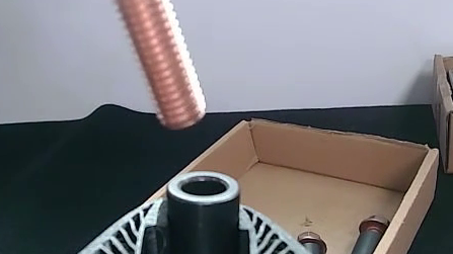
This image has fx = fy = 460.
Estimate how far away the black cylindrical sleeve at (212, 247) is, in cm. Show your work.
Physical span ≈ 2.0 cm
Endpoints: (167, 247), (239, 247)
Span in the image = 239 − 167 = 72 px
Depth = focal length × physical span ÷ span in the image = 460 × 2.0 ÷ 72 = 12.8 cm
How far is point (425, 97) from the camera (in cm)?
44.6
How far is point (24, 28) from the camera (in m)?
0.535
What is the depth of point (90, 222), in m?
0.382
